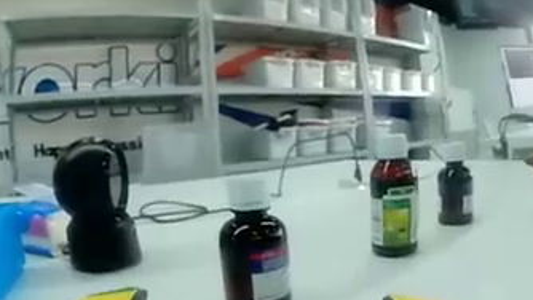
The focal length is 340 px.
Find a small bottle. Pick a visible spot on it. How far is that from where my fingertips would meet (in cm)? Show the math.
Where the fingertips would meet: pixel (245, 290), depth ~ 12.4 cm
Small bottle: pixel (254, 240), depth ~ 21.8 cm
Forward = object depth - fingertip depth = 21.8 - 12.4 = 9.4 cm
Right of the fingertips ~ 0.4 cm
Down from the fingertips ~ 0.2 cm
Distance = sqrt(forward**2 + right**2 + down**2) = sqrt(9.4**2 + 0.4**2 + 0.2**2) = 9.4 cm
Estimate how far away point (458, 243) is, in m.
0.30
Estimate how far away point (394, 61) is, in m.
3.57
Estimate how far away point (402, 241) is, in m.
0.29
